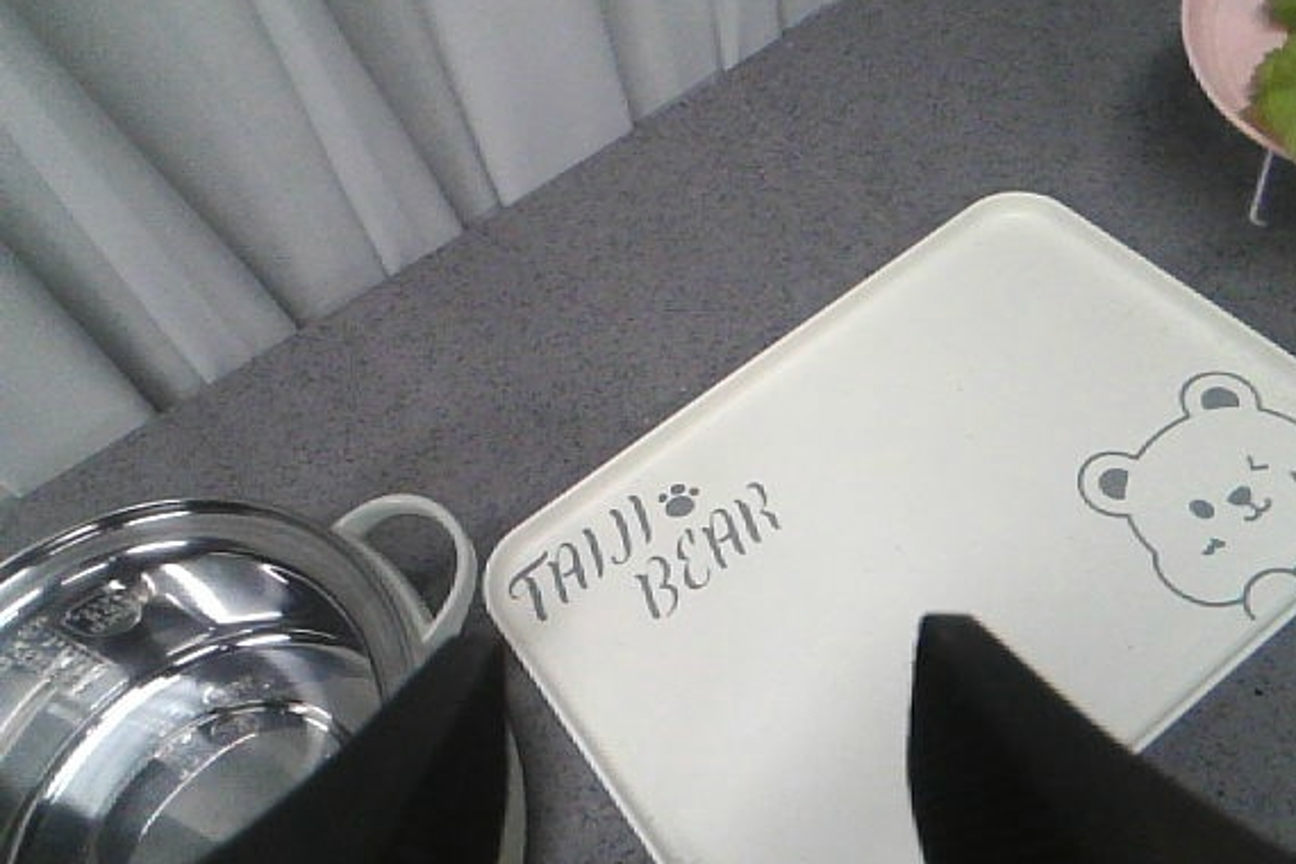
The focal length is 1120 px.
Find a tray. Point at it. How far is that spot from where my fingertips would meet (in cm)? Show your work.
Where the fingertips would meet: at (705, 697), depth ~ 12.0 cm
Tray: at (1017, 430), depth ~ 56.2 cm
Ahead = object depth - fingertip depth = 56.2 - 12.0 = 44.2 cm
Right of the fingertips ~ 15.6 cm
Down from the fingertips ~ -2.3 cm
Straight-line distance = sqrt(ahead**2 + right**2 + down**2) = sqrt(44.2**2 + 15.6**2 + (-2.3)**2) = 46.9 cm
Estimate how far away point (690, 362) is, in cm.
63.2
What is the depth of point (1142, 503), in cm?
52.8
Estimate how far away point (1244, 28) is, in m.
0.57
